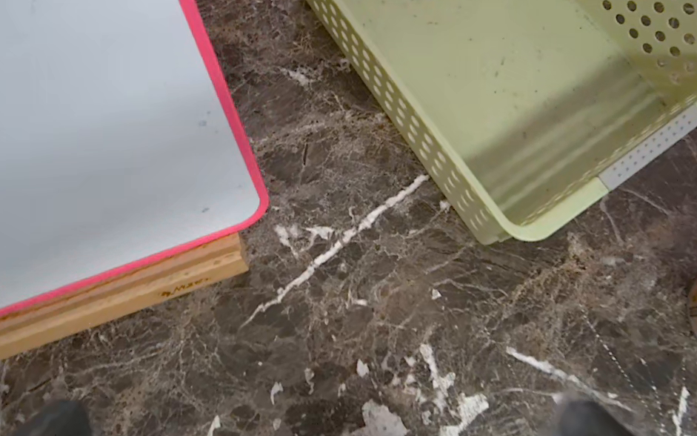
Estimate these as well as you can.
Find the distance between pixel (137, 294) and the camera.
The camera is separated from pixel (137, 294) by 12in.
I want to know how far pixel (309, 200) is from the camera.
The depth at pixel (309, 200) is 15in.
Which has the lower depth value, pixel (391, 35) or pixel (115, 311)?
Of pixel (391, 35) and pixel (115, 311), nearest the camera position is pixel (115, 311).
Looking at this photo, what's the depth of pixel (433, 232)?
The photo places pixel (433, 232) at a depth of 15in.
